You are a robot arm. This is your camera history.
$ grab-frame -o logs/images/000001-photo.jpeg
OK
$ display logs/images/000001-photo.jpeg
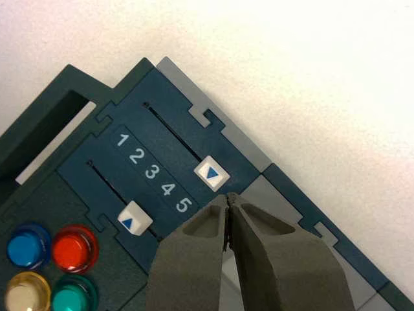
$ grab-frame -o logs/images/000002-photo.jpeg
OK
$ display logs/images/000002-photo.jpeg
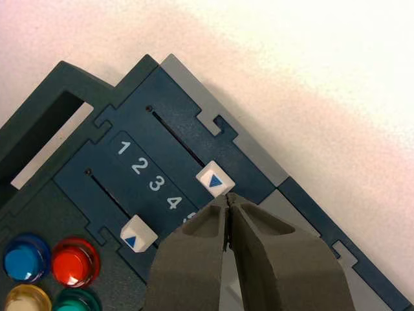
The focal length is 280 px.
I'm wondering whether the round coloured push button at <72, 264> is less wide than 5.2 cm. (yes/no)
Yes.

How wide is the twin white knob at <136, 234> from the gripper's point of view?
1.9 cm.

